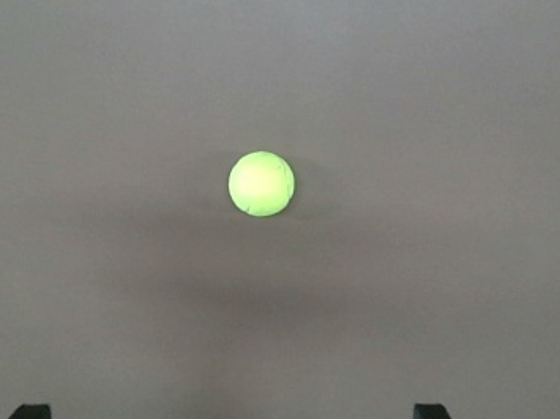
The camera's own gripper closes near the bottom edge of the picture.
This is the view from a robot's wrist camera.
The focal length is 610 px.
in the cam frame, jaws up or down toward the tennis ball at column 262, row 183
Reply in plain English.
=> As shown by the wrist cam, the gripper reaches the tennis ball at column 262, row 183 in aim by moving up.
Would the tennis ball at column 262, row 183 remain out ahead of the end effector after it moves 0.25 metres forward? Write 1 for yes and 0 for no.
=> 1
